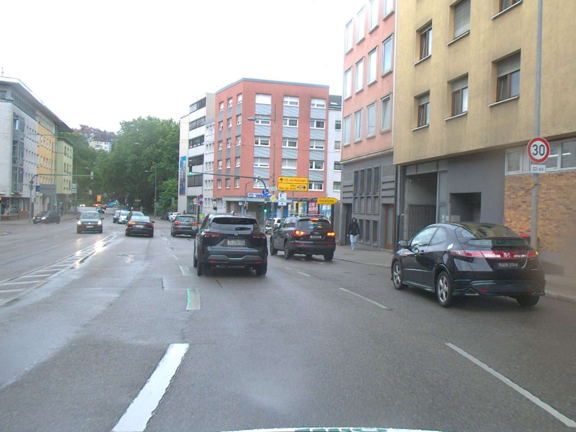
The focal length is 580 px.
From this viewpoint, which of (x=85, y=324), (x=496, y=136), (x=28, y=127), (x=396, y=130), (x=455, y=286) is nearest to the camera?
(x=85, y=324)

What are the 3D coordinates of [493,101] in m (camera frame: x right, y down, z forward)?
(6.72, -3.57, 18.75)

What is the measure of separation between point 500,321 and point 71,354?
6.08 meters

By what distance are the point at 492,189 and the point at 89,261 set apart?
13.6 meters

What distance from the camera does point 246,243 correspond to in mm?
14491

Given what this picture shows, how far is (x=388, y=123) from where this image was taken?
29.3 metres

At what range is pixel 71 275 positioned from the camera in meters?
15.0

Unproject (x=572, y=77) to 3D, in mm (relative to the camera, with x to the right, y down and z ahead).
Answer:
(7412, -3436, 14833)

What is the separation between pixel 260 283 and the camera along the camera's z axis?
545 inches

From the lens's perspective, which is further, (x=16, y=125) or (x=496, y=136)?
(x=16, y=125)

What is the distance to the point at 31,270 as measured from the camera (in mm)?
15963

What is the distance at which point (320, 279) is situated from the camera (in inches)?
581

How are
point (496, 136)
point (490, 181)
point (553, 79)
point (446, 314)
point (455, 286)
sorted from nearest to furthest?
1. point (446, 314)
2. point (455, 286)
3. point (553, 79)
4. point (496, 136)
5. point (490, 181)

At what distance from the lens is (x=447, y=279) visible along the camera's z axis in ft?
33.2

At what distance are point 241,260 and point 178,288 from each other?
2394 mm

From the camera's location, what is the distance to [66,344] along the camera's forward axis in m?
6.95

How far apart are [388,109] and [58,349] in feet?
81.3

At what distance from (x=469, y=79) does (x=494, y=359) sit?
15.7 m

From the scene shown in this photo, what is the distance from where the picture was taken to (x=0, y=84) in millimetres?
67681

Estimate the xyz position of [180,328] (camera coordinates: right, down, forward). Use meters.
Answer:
(-1.45, 1.45, 7.92)

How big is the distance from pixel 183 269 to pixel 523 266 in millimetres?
10263

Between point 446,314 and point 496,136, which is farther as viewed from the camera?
point 496,136

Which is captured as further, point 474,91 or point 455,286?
point 474,91
